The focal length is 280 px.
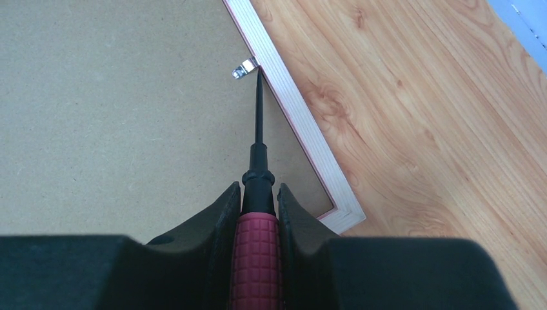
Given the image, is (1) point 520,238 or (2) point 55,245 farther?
(1) point 520,238

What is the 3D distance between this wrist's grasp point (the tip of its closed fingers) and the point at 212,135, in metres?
0.059

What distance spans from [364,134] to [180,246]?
0.165m

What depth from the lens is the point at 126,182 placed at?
18.2 centimetres

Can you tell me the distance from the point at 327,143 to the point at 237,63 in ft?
0.276

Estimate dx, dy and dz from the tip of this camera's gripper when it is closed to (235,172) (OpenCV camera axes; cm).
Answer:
(-1.8, -0.7, 3.7)

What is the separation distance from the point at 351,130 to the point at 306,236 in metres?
0.138

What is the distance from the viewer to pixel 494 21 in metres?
0.210

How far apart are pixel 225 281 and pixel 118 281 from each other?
65mm

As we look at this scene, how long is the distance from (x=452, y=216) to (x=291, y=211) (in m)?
0.162

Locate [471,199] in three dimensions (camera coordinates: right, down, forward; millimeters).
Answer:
(147, 34, 202)

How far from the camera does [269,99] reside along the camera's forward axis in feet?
0.624

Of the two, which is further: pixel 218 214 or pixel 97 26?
pixel 97 26

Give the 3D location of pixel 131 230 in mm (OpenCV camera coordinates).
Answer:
(-91, 51, 181)

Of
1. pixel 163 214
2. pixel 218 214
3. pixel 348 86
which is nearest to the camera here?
pixel 218 214

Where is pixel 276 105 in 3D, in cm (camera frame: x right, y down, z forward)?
(0.4, -3.3, 18.9)

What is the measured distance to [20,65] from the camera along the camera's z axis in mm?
183

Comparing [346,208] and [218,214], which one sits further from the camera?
[346,208]

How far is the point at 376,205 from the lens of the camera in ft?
0.654

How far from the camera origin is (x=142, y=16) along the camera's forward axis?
0.188m

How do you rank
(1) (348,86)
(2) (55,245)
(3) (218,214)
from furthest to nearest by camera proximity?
(1) (348,86) > (3) (218,214) > (2) (55,245)

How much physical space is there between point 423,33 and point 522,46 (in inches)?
3.04

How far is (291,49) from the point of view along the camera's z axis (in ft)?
0.663

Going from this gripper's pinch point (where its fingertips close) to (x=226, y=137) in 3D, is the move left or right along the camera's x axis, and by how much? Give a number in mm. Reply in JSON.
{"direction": "left", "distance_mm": 24}

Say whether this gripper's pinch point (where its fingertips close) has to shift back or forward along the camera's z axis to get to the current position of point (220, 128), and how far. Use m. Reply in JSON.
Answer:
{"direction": "forward", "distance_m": 0.038}

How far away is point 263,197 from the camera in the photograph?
12.8 centimetres

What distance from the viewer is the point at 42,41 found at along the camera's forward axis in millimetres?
185
